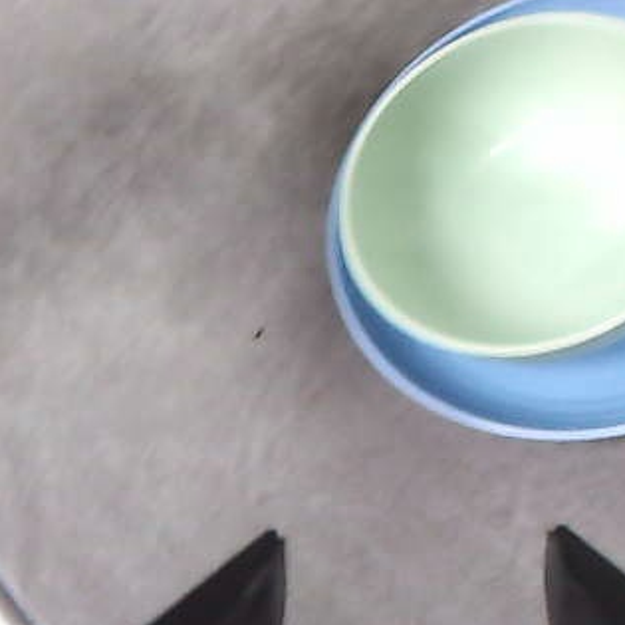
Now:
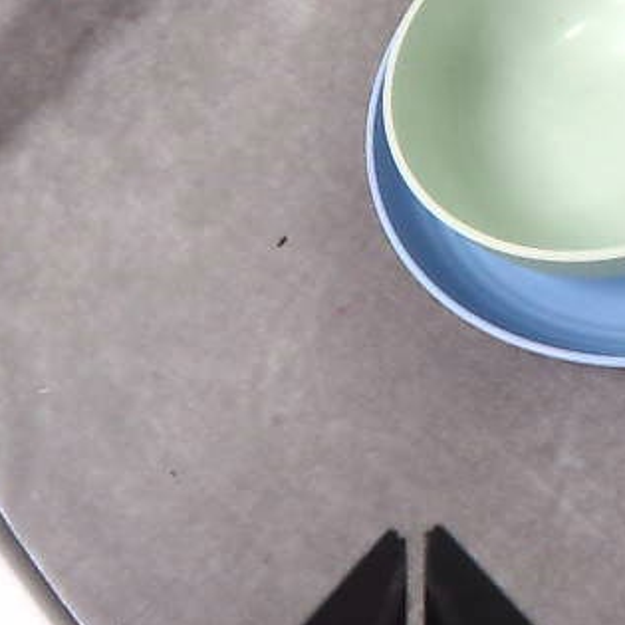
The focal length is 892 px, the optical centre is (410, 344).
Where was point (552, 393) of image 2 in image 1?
[506, 462]
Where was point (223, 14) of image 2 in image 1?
[195, 128]
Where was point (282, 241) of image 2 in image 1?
[259, 333]
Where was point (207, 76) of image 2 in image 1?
[183, 185]
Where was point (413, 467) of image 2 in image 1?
[387, 535]
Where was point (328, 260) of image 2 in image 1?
[302, 350]
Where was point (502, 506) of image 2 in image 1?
[468, 566]
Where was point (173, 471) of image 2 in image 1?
[171, 550]
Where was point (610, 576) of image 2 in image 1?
hidden
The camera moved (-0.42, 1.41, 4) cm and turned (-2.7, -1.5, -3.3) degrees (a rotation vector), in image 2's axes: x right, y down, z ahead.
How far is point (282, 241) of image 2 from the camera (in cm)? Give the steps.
Same point in image 1: (259, 333)
Lens distortion: small
With the camera's turn undone = (259, 333) rotated by (2.7, 1.5, 3.3) degrees = (285, 283)
Shift in y = 283 - 241 = 42 px
Pixels from centre = 283 - 344 = -61 px
Depth = (focal length * move down - pixels from centre * move ahead) / shift = (892 * 1.41 - (-61) * 4) / 42 = (1257.72 - (-244)) / 42 = 1501.72 / 42 = 35.8 cm
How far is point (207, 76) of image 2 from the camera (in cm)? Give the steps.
Same point in image 1: (183, 185)
Lens distortion: small
With the camera's turn undone = (183, 185) rotated by (2.7, 1.5, 3.3) degrees = (216, 130)
Shift in y = 130 - 76 = 54 px
Pixels from centre = 130 - 344 = -214 px
Depth = (focal length * move down - pixels from centre * move ahead) / shift = (892 * 1.41 - (-214) * 4) / 54 = (1257.72 - (-856)) / 54 = 2113.72 / 54 = 39.1 cm
